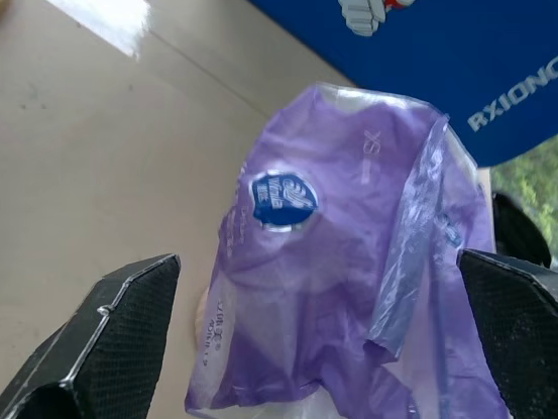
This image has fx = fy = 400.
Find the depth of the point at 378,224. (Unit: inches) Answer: 4.5 in
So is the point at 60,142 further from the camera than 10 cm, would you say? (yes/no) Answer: Yes
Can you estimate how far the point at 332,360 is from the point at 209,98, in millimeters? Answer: 222 mm
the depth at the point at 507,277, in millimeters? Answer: 80 mm
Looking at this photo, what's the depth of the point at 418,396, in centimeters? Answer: 10.5 cm
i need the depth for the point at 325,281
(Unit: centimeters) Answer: 10.2 cm
